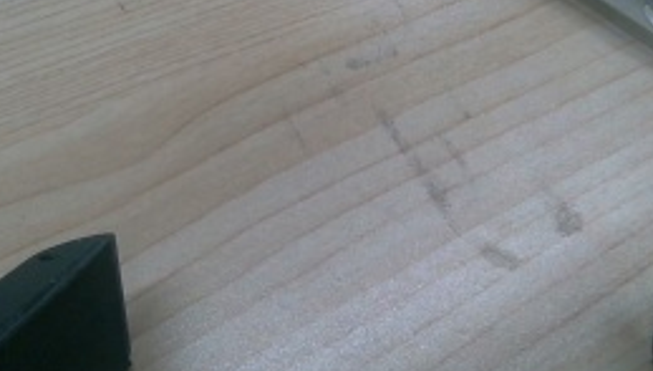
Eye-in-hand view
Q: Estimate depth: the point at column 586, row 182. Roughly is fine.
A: approximately 11 centimetres
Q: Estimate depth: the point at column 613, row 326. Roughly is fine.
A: approximately 10 centimetres
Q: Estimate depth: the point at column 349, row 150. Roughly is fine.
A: approximately 12 centimetres
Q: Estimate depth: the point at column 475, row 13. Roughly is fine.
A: approximately 14 centimetres
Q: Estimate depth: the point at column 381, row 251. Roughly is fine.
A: approximately 11 centimetres
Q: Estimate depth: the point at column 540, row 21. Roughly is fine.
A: approximately 14 centimetres
